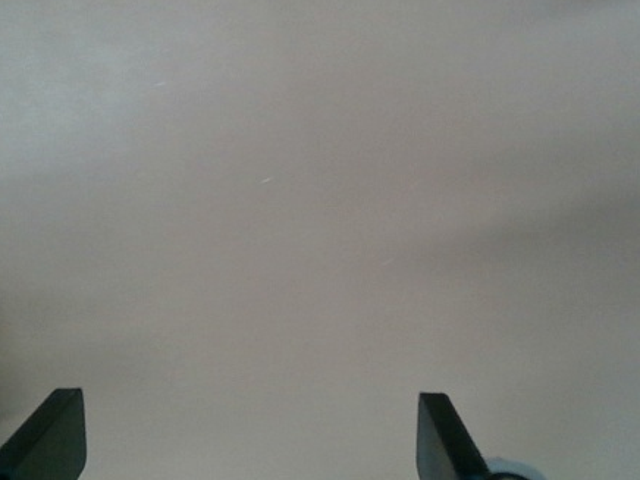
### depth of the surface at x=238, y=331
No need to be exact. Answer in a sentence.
The camera is 63 centimeters from the surface at x=238, y=331.

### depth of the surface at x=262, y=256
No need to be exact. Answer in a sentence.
The camera is 61 centimeters from the surface at x=262, y=256.

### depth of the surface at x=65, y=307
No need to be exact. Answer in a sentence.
The camera is 62 centimeters from the surface at x=65, y=307.

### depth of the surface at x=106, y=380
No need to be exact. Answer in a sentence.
The camera is 65 centimeters from the surface at x=106, y=380.

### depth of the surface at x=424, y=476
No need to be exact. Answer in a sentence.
The camera is 14 centimeters from the surface at x=424, y=476.

